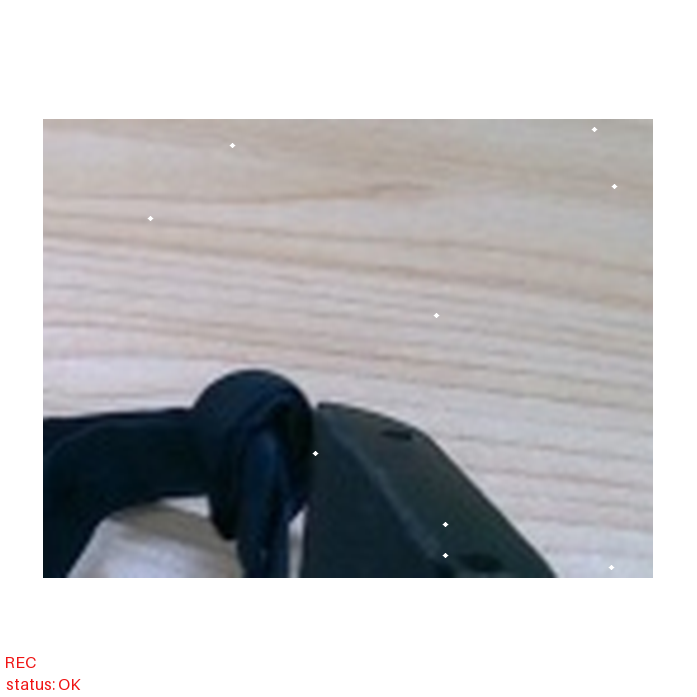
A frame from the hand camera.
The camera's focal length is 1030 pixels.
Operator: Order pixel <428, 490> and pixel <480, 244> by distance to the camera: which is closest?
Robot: pixel <428, 490>
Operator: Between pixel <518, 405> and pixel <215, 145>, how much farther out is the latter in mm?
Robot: 35 millimeters
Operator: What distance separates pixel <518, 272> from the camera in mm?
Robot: 206 millimeters
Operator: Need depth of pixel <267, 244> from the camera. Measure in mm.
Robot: 205 millimeters
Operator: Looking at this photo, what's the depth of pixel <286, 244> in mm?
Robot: 206 millimeters
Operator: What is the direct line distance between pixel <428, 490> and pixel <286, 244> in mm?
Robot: 122 millimeters
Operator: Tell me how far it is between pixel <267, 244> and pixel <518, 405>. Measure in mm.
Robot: 56 millimeters
